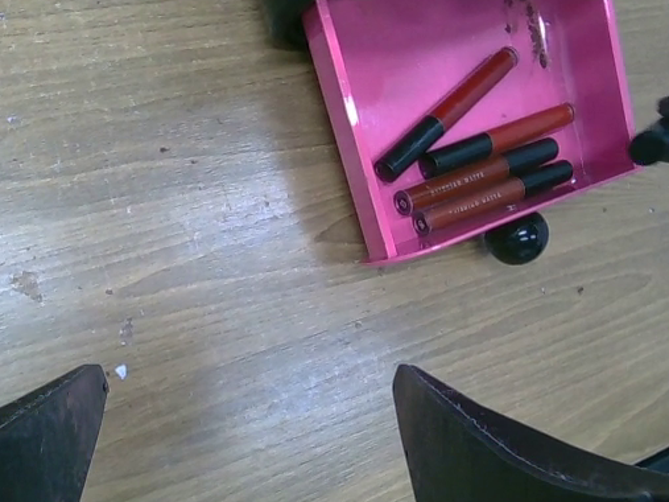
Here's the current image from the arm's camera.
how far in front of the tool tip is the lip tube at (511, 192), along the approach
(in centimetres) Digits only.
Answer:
14.2
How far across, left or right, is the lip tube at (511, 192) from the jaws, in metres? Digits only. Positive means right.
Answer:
0.134
